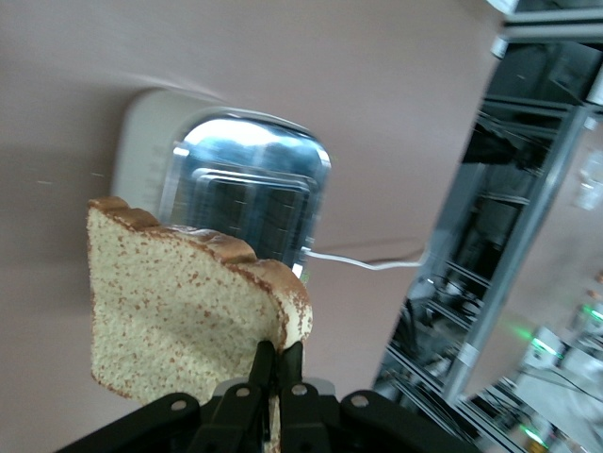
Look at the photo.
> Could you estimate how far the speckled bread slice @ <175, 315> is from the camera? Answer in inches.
About 6.9 in.
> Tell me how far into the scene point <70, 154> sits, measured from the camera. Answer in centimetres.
About 37.2 cm.
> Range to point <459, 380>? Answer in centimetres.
About 144.0 cm.
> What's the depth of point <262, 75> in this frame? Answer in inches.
About 18.0 in.
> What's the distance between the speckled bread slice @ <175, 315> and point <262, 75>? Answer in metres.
About 0.367 m.
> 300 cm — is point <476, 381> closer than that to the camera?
Yep.
